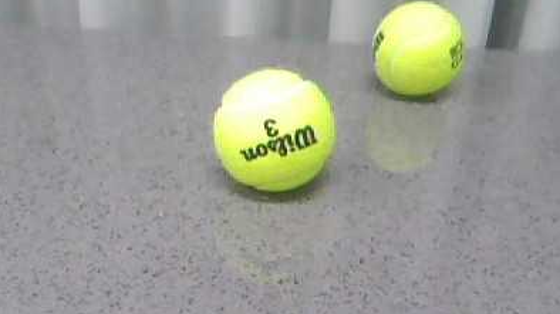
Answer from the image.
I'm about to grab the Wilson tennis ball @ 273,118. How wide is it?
The width across the Wilson tennis ball @ 273,118 works out to 6.4 cm.
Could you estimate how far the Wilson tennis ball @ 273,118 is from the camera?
Along the camera's viewing axis, the Wilson tennis ball @ 273,118 is 35.8 cm out.
